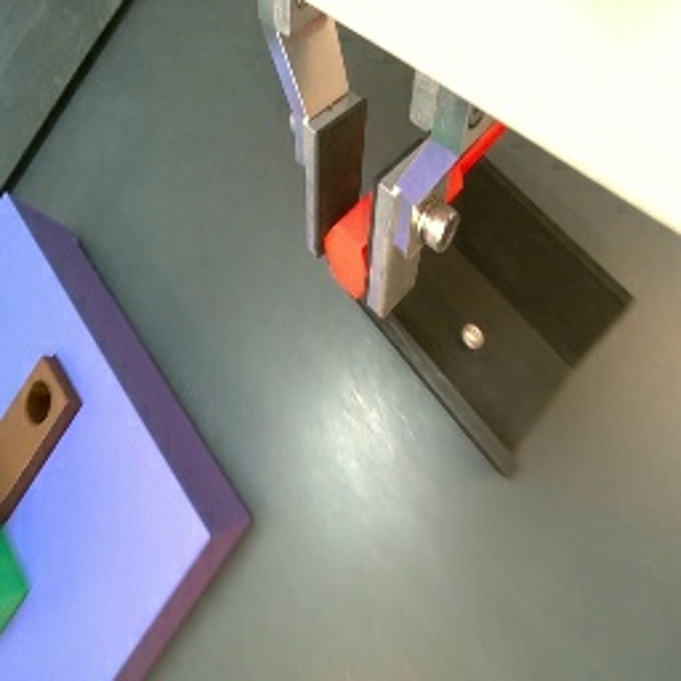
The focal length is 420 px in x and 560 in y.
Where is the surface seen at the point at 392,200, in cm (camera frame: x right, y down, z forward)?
(1.6, -2.9, 11.4)

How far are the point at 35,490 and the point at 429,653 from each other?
0.237 metres

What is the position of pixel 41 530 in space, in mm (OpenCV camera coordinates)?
(-168, 81, 238)

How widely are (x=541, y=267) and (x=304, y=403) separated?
0.147 metres

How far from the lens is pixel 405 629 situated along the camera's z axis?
23.2cm

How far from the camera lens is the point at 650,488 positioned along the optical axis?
0.211 metres

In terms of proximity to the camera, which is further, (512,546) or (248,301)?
(248,301)

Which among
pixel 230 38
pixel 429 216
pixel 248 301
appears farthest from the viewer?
pixel 230 38

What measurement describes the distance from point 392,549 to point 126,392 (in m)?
0.167

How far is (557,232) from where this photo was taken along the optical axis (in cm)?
20.3

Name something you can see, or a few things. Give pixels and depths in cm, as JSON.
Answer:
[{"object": "fixture", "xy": [520, 309], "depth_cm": 23.0}]

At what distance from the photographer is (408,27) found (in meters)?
0.075

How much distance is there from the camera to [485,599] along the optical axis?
0.224 metres

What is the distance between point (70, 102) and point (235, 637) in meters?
0.346

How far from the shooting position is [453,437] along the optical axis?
0.784 feet

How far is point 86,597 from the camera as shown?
0.225 meters

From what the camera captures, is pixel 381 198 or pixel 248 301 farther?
pixel 248 301

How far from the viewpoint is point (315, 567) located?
0.249m
